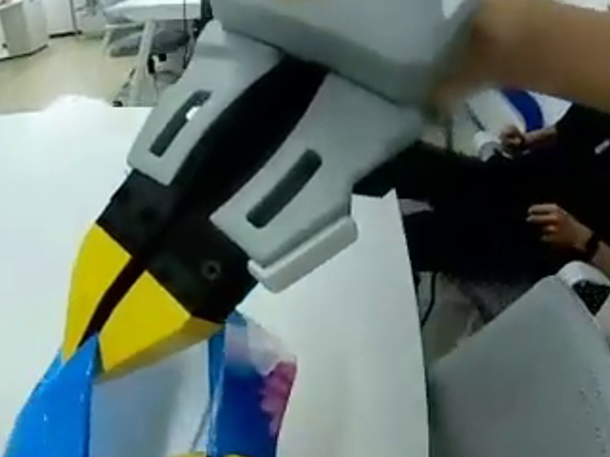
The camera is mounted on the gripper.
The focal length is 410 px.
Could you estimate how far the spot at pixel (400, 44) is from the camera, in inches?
3.6 in
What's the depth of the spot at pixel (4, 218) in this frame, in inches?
17.5 in
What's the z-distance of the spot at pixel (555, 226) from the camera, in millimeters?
782 mm
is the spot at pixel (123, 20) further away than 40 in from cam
yes
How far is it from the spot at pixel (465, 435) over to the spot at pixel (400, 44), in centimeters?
32.1 cm
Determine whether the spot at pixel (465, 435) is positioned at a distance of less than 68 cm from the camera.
yes
